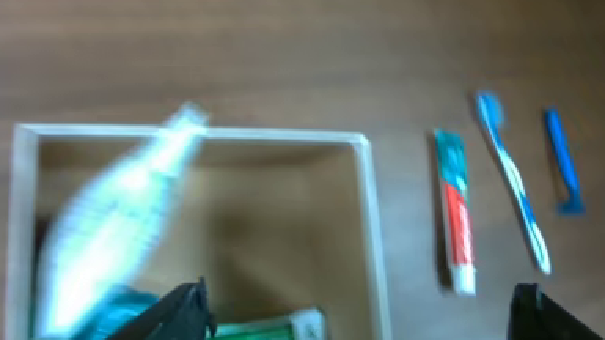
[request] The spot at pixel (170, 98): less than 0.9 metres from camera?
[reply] yes
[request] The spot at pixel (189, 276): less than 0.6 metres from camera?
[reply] yes
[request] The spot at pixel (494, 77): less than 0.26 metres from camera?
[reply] no
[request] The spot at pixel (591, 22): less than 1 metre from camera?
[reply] yes
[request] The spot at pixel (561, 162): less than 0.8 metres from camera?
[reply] yes
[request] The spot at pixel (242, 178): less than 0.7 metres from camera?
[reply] yes
